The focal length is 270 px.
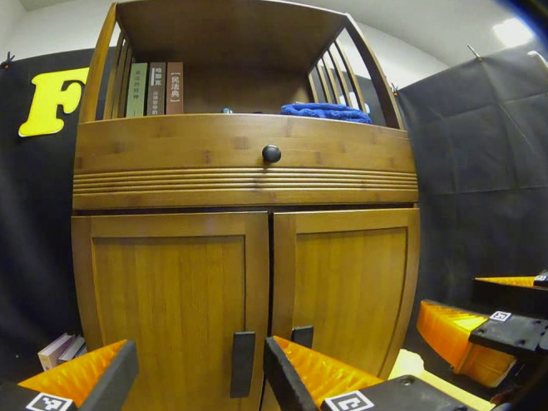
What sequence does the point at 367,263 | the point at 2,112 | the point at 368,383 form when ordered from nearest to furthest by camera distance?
the point at 368,383 → the point at 367,263 → the point at 2,112

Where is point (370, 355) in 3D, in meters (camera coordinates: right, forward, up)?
(0.209, 0.412, -0.311)

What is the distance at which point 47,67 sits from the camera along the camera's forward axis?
0.65 meters

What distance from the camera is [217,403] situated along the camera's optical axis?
13.17 inches

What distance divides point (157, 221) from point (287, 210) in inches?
7.28

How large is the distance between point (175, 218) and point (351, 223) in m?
0.26

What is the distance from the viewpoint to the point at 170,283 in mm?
332

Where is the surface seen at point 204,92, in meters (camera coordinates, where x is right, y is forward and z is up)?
(-0.204, 0.776, 0.420)

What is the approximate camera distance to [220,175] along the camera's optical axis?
36.5 cm

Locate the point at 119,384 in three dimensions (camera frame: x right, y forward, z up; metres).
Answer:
(-0.069, 0.087, -0.103)

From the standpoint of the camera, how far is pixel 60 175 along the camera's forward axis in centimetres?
64.9

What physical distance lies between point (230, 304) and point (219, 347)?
8.3cm

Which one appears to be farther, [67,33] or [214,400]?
[67,33]

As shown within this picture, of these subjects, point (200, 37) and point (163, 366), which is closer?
point (163, 366)

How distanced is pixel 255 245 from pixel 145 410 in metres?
0.40

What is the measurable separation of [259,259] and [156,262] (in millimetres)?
145

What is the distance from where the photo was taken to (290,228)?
379 millimetres

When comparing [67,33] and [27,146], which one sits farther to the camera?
[67,33]

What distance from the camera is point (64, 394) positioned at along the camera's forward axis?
0.06m

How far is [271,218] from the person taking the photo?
38.5 cm

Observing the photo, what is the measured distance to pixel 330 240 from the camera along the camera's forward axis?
0.40m

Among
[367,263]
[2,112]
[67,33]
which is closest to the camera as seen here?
[367,263]

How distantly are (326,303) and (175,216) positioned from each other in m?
0.27
